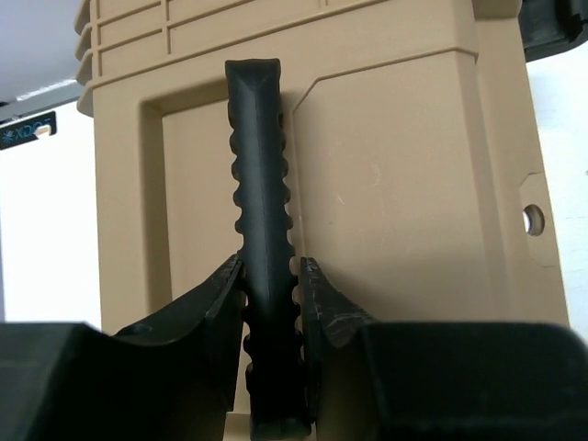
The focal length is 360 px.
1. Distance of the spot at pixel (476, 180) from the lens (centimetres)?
It's roughly 14.2 cm from the lens.
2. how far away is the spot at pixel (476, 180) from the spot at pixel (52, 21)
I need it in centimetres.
Somewhere around 45.5 cm.
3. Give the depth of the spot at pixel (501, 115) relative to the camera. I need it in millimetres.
It's about 155 mm away.
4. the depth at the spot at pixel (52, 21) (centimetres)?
Approximately 38.5 cm.
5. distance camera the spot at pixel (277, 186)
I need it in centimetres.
The camera is 12.8 cm from the spot at pixel (277, 186).
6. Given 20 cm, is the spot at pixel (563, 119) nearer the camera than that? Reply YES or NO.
NO
